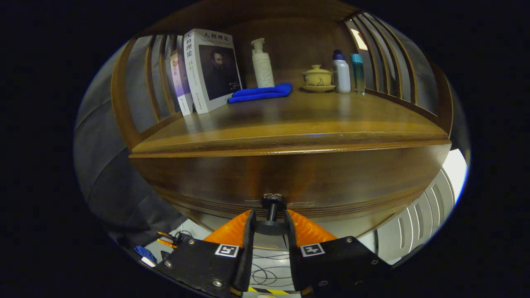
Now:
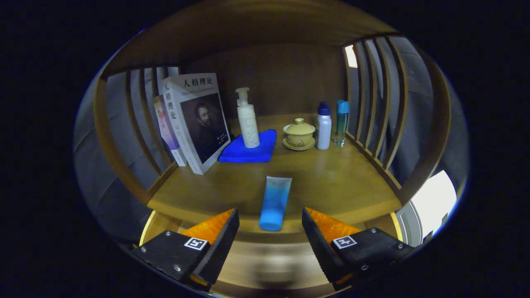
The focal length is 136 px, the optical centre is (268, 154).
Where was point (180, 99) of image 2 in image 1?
[199, 43]
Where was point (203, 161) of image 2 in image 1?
[210, 98]
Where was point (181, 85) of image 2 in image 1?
[202, 35]
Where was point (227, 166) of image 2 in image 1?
[238, 105]
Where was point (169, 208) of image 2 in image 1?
[156, 141]
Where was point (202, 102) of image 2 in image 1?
[218, 50]
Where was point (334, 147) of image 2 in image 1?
[356, 94]
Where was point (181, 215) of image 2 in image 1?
[166, 142]
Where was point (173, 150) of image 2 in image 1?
[180, 97]
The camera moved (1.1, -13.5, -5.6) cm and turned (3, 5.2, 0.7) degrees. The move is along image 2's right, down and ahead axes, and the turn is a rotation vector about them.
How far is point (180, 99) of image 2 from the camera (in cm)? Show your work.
Match in image 1: (199, 43)
Lens distortion: too large to triangulate
Depth by eye ≈ 20.5 cm
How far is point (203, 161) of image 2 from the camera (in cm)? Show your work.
Match in image 1: (210, 98)
Lens distortion: too large to triangulate
Depth by eye ≈ 28.7 cm
